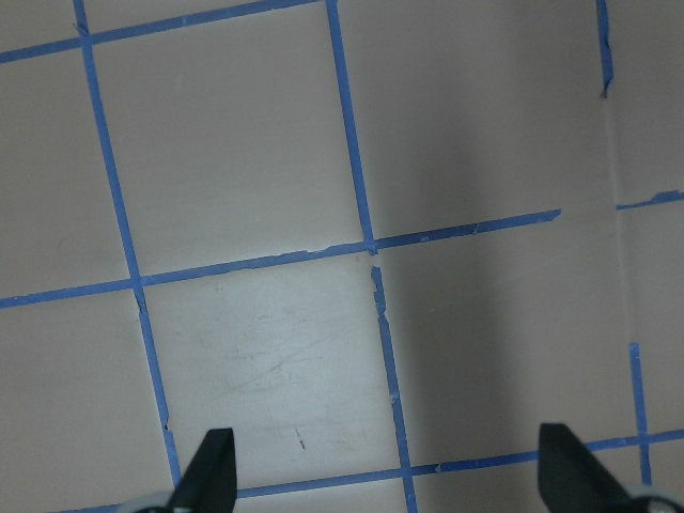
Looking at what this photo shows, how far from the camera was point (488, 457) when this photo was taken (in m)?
0.518

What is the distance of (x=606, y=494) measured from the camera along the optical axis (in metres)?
0.107

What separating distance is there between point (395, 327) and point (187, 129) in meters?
0.282

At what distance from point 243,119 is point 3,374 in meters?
0.374

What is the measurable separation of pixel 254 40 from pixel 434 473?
1.540 feet

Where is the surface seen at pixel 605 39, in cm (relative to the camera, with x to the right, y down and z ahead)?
(23.2, -19.7, 45.2)

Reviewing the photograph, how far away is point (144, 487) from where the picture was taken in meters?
0.541

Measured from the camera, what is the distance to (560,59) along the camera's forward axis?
1.501 ft

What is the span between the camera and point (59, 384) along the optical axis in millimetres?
529

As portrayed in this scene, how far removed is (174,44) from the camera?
46.9 cm

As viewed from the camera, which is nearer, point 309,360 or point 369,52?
point 369,52

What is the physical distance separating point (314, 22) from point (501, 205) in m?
0.245

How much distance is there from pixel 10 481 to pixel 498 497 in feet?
1.745

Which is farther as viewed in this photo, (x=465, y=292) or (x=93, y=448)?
(x=93, y=448)

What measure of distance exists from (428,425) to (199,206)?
0.322 metres

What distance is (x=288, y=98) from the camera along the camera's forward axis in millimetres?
473

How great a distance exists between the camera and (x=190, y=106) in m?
0.478

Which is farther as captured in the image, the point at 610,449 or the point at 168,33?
the point at 610,449

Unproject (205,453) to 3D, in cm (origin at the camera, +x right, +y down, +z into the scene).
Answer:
(-3.8, 5.2, 13.1)

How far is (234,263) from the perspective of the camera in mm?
501

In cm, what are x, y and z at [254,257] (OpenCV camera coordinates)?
(-9.5, 0.1, 49.9)
